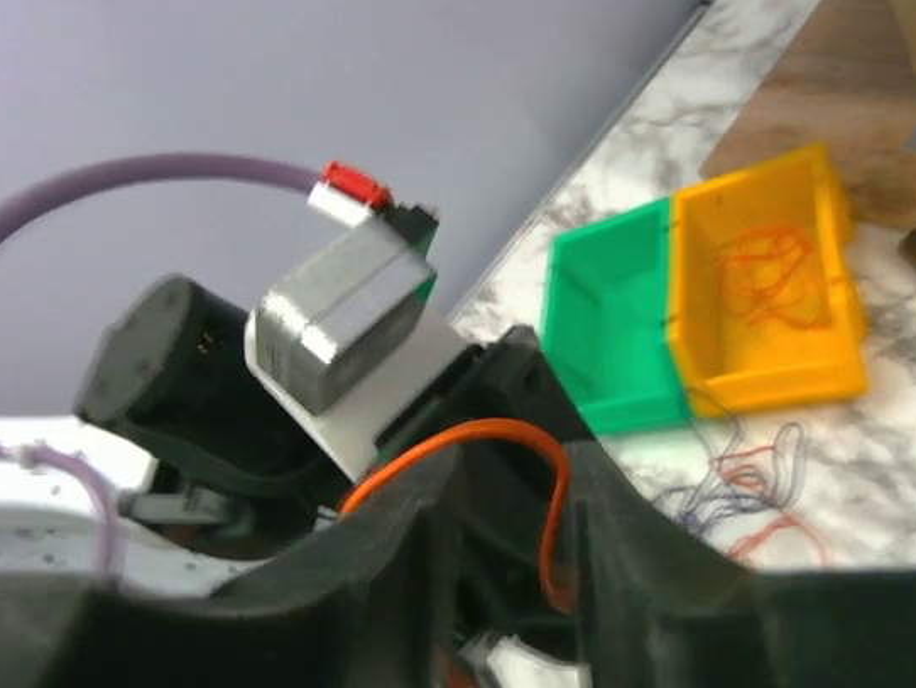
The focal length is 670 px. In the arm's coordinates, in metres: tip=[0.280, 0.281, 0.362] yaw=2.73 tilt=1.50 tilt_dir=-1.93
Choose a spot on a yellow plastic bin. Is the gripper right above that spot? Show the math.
Yellow plastic bin: at (764, 316)
Where the gripper would land: (886, 678)
Error right in the image: about -0.012 m
Error up in the image: about 0.265 m
Image right, in the arm's axes = (cos(yaw), sin(yaw)) = (cos(2.73), sin(2.73)) = (-0.916, 0.400)
Image up, in the arm's axes = (-sin(yaw), cos(yaw)) = (-0.400, -0.916)
Move = error right * image right + error up * image up = -0.012 * (-0.916, 0.400) + 0.265 * (-0.400, -0.916) = (-0.095, -0.248) m
Target = tip + move = (0.280, 0.281) + (-0.095, -0.248) = (0.185, 0.033) m
Length of the move = sqrt((-0.095)^2 + (-0.248)^2) = 0.266 m
Lined up (within 0.02 m)? 0.266 >= 0.02, so no
